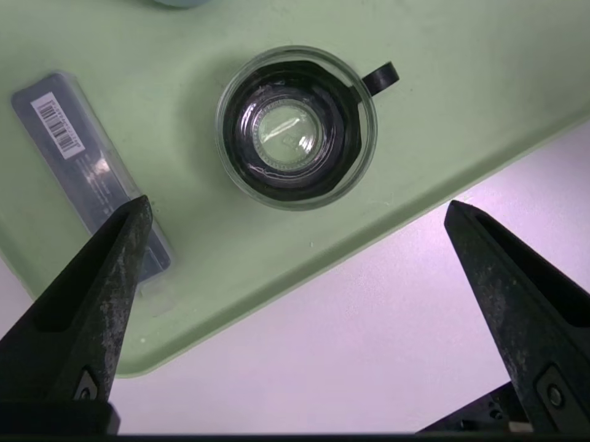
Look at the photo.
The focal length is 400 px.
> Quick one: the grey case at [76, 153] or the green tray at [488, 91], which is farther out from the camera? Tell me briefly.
The farther one is the green tray.
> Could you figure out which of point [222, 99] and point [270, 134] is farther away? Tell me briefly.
Point [270, 134] is the farther one.
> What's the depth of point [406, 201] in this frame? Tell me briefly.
About 9.9 in.
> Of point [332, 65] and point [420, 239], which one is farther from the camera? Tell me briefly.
Point [420, 239] is the farther one.
